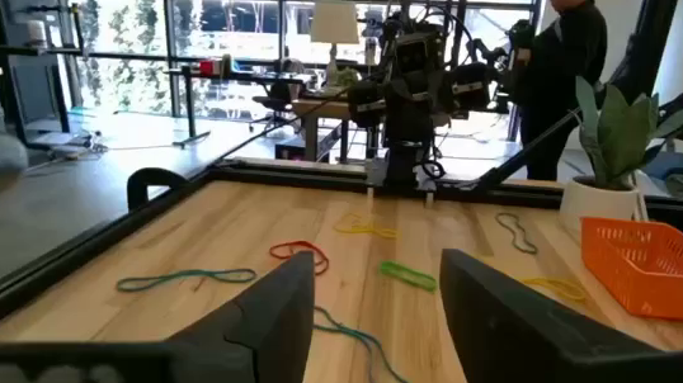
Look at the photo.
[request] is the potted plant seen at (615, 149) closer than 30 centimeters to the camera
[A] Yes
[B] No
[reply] B
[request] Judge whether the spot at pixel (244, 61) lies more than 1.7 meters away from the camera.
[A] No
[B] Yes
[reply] B
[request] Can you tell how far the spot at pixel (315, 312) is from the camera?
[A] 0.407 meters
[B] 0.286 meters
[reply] A
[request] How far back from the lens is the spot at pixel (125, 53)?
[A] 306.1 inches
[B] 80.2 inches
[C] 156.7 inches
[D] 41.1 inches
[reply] C
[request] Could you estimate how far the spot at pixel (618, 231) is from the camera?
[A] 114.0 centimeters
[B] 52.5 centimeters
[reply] B
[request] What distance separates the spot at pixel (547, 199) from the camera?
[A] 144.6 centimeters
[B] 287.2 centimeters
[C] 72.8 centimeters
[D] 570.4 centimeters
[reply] C
